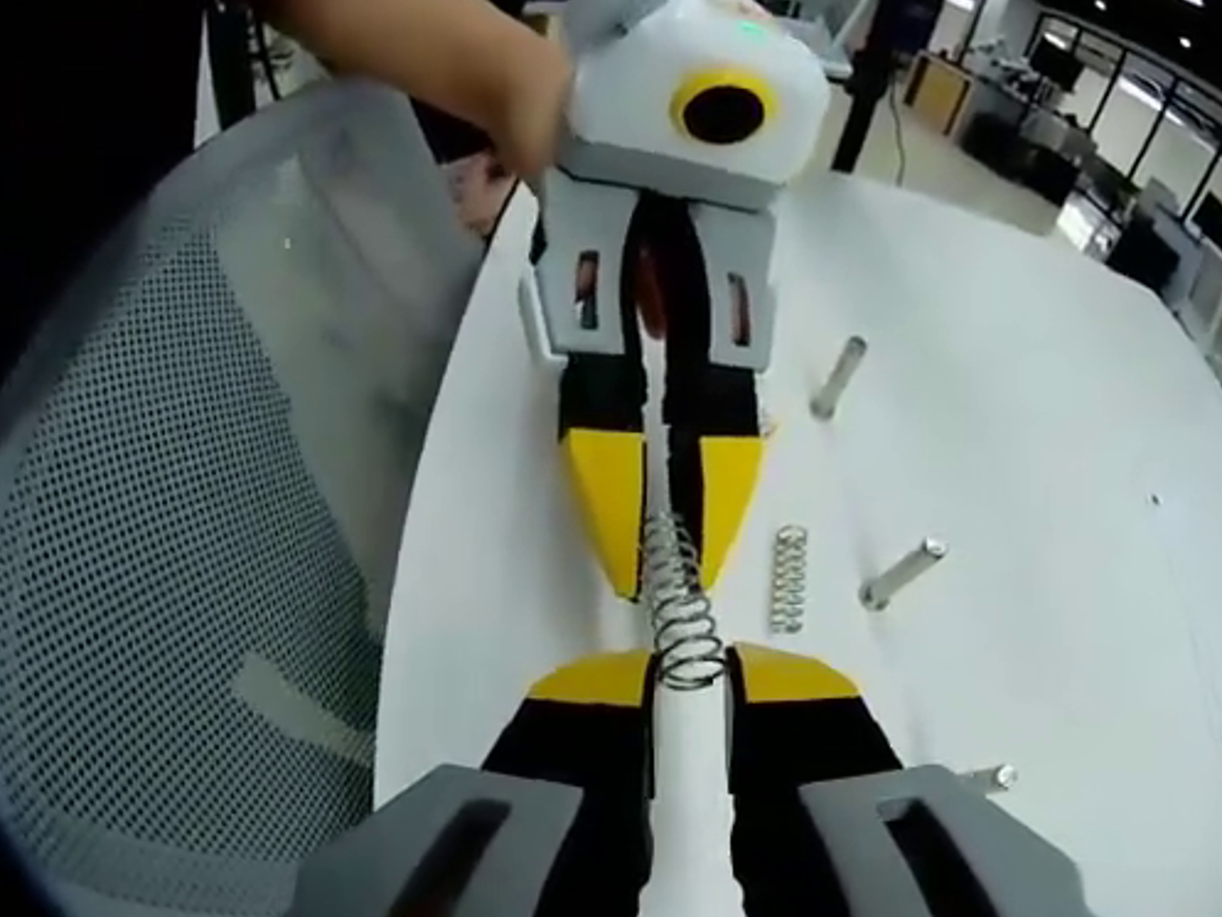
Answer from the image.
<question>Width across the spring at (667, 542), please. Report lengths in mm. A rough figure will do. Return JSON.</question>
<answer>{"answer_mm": 17}</answer>
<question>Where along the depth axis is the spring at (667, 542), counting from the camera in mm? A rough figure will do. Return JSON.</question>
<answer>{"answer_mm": 147}</answer>
